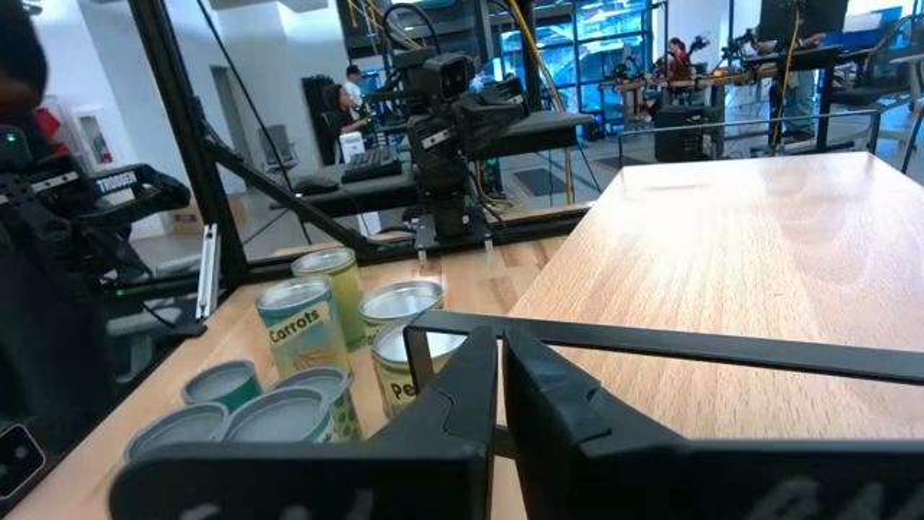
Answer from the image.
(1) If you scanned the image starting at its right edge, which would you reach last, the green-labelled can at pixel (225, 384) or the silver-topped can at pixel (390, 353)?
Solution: the green-labelled can
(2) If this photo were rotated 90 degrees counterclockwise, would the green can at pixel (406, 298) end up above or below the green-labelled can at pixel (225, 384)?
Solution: above
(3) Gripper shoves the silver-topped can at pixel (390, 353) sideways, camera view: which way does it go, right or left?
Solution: left
